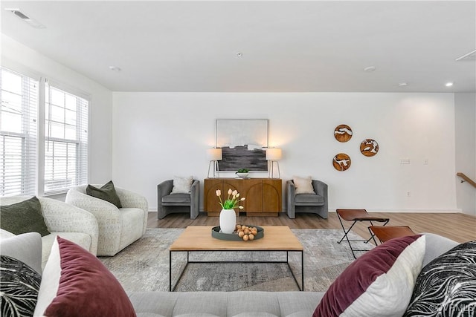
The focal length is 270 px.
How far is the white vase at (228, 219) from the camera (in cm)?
255.9
